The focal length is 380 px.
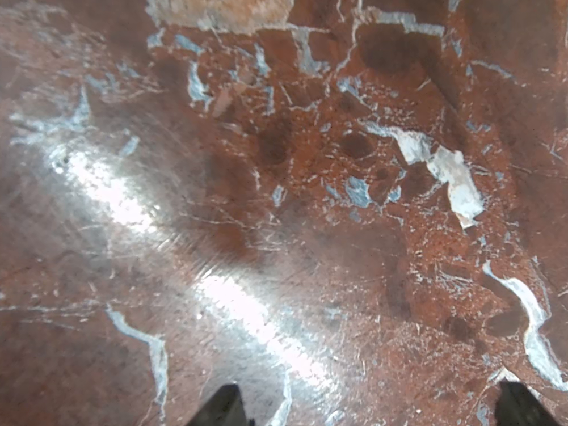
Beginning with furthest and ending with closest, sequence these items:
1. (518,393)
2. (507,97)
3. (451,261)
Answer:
(451,261)
(507,97)
(518,393)

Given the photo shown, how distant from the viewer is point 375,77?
0.367 ft

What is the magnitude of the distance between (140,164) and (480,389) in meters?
0.160

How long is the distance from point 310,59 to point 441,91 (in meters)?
0.043

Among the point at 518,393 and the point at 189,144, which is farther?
the point at 189,144

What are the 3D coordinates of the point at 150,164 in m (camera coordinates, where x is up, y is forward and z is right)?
(0.013, 0.119, -0.036)

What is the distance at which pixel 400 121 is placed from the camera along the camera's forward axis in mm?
117

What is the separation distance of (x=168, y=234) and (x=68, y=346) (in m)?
0.045

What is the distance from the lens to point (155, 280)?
0.131 meters

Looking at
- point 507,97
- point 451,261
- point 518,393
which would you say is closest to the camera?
point 518,393

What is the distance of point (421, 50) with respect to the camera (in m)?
0.109

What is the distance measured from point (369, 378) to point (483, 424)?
6.8cm

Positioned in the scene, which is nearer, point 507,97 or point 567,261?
point 507,97

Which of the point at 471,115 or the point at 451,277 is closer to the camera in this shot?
the point at 471,115

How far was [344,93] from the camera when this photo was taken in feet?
0.371

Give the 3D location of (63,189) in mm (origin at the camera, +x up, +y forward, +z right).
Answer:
(7, 120, -57)

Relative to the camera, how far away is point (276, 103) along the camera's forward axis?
114 mm

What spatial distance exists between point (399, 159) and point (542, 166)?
58mm

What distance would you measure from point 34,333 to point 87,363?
17 mm

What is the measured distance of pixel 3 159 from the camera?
0.382ft

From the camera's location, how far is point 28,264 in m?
0.127

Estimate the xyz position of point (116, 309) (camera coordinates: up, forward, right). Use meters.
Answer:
(-0.027, 0.134, -0.049)

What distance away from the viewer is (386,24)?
4.19 inches
